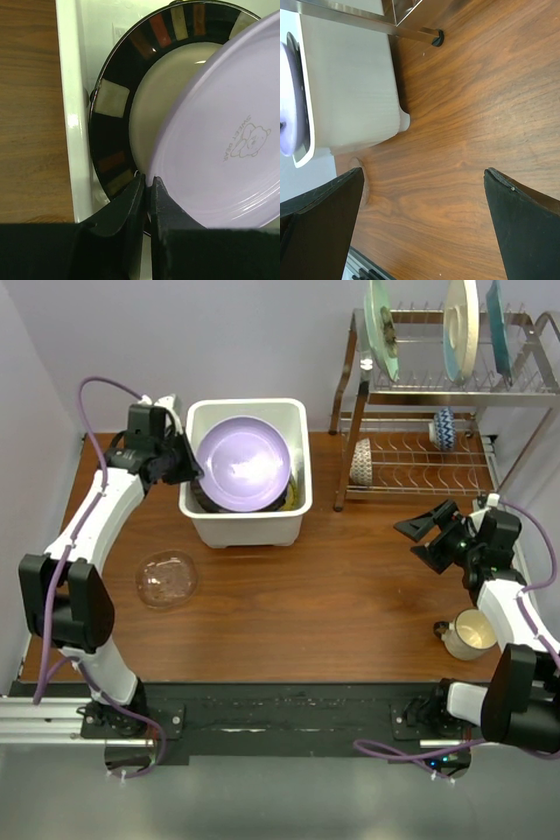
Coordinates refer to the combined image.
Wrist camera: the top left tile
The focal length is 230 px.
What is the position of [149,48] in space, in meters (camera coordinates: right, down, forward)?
(0.008, -0.076, 0.189)

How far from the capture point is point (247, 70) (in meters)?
0.127

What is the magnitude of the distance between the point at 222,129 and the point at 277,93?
0.047 meters

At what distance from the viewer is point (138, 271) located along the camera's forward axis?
0.251 ft

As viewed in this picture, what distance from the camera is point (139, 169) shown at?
19.9 centimetres

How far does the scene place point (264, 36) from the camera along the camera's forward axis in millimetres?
115

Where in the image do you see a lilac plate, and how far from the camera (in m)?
(251,134), 0.162 m

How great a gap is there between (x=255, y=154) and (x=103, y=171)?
0.123 meters

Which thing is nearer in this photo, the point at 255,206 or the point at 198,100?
the point at 198,100

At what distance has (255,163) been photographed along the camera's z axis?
0.181 m

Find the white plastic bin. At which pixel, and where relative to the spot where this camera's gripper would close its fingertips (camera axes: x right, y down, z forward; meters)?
[70, 116], offset (-0.052, -0.041, 0.010)

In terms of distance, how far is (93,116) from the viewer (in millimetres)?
178

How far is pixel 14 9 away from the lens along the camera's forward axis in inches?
11.69

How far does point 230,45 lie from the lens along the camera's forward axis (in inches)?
3.79

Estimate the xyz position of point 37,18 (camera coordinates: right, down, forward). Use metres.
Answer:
(-0.132, -0.156, 0.304)

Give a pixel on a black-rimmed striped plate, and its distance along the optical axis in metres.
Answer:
(111, 99), 0.183 metres

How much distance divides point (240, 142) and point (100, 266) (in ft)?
0.480

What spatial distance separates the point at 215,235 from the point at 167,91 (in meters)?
0.178

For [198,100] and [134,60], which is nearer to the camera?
[198,100]

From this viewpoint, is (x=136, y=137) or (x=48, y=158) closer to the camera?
(x=136, y=137)
